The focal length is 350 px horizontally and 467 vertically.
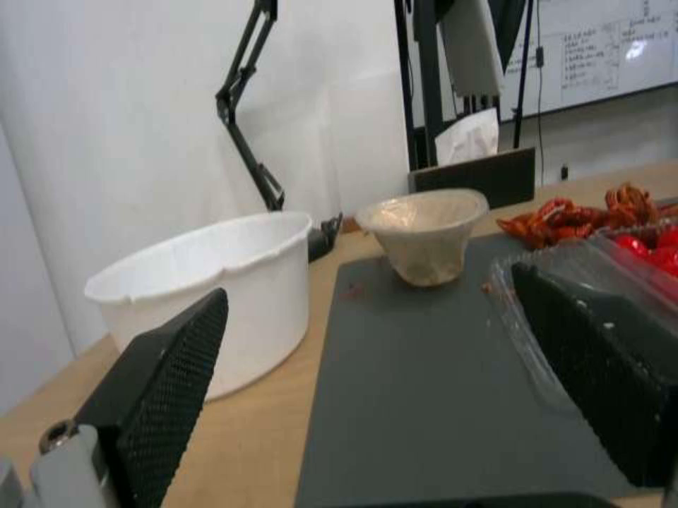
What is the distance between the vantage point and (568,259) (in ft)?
1.197

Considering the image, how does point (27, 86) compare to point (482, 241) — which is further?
point (27, 86)

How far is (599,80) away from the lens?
2311 mm

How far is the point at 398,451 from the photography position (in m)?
0.215

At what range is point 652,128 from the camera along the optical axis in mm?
2580

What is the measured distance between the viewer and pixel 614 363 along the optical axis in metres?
0.075

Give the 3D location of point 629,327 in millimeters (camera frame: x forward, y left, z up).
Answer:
(79, -67, -12)

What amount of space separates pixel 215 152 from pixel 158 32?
21.6 cm

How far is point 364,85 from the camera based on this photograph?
2.265 ft

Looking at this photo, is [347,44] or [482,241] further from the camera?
[347,44]

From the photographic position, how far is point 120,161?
31.30 inches

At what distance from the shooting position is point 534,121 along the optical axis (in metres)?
2.552

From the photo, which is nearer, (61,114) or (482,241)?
(482,241)

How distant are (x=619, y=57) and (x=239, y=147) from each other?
2.741 metres

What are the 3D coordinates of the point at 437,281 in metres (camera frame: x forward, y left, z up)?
(0.403, -0.116, -0.021)

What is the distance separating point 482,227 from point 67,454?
23.54 inches

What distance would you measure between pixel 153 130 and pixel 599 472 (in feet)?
2.841
